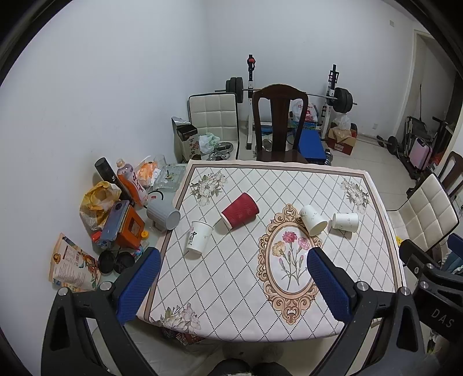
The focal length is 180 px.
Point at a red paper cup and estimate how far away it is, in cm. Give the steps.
Pixel: (243, 208)
Edge pixels: (224, 222), (254, 200)
Span in pixels = sqrt((254 - 224)**2 + (222 - 200)**2) = 37 px
True span ~ 11.1 cm
Distance from the camera = focal length * true span / span in pixels = 180 * 11.1 / 37 = 54.0 cm
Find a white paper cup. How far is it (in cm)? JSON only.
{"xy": [314, 222], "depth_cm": 49.2}
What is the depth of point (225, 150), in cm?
133.5
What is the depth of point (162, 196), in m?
0.69
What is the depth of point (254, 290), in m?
0.44
